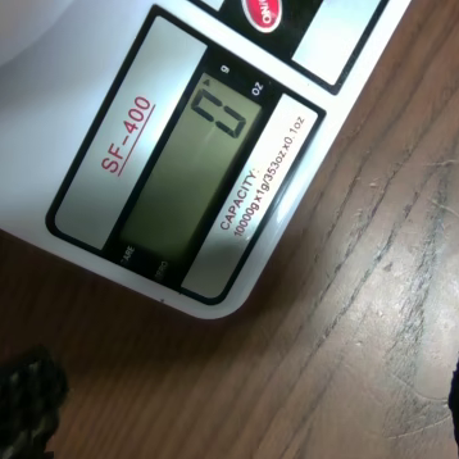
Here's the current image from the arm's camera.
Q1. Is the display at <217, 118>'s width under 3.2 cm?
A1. Yes.

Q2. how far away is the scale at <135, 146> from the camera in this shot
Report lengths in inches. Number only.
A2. 4.6

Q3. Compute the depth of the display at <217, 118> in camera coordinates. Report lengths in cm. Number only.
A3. 11.9

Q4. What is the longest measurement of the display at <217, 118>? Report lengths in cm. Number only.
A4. 5.3

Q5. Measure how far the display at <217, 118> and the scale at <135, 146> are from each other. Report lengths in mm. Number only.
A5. 24

